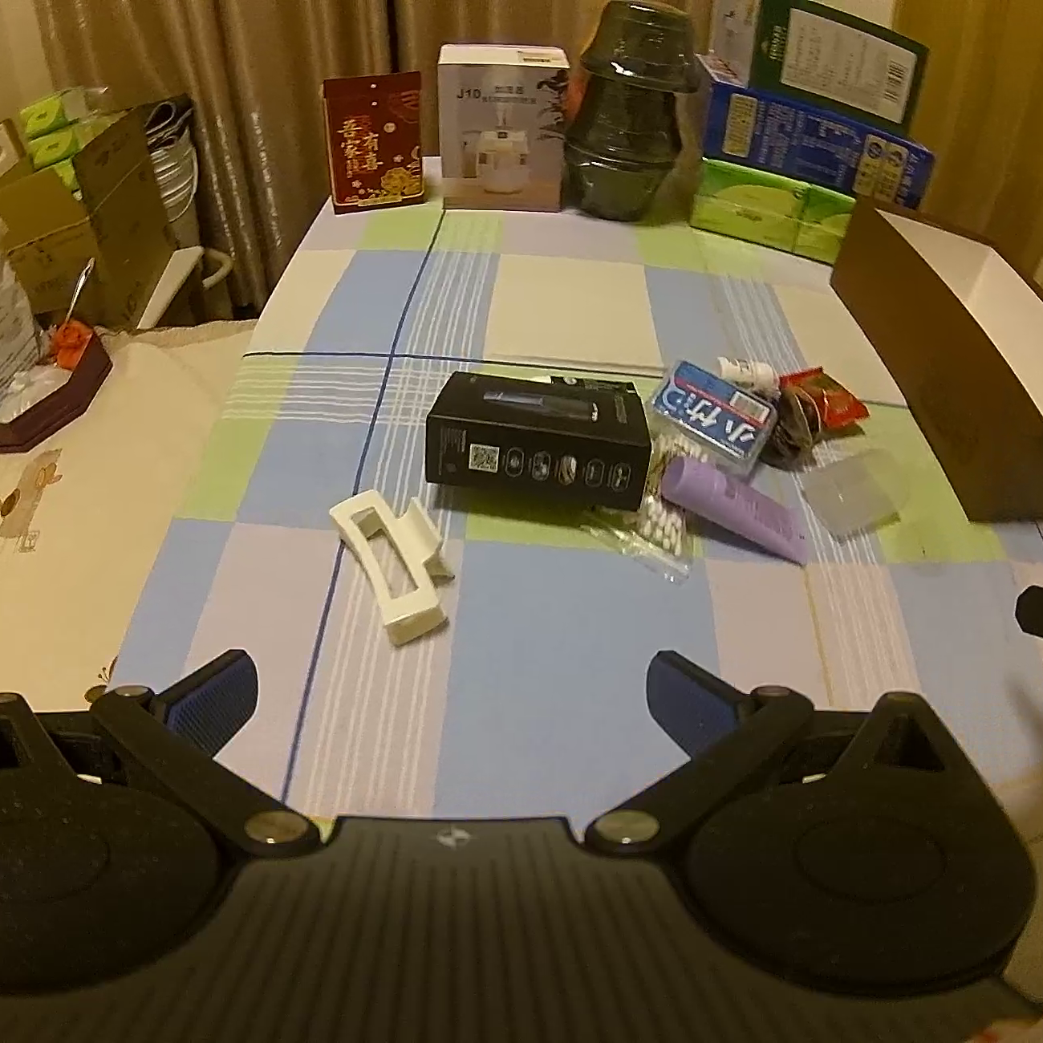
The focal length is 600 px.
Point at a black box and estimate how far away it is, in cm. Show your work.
Pixel: (574, 443)
Endpoints: (426, 421), (650, 450)
Span in the image = √((650 − 426)² + (450 − 421)²) = 226 px
Physical span ≈ 12.6 cm
Distance from the camera = focal length × physical span ÷ span in the image = 600 × 12.6 ÷ 226 = 33.5 cm
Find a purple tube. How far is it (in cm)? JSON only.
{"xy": [694, 487], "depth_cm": 32.9}
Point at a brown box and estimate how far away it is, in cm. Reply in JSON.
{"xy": [943, 287], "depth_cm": 35.7}
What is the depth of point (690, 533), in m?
0.355
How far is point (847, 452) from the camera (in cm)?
40.1
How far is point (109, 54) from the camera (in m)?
1.128
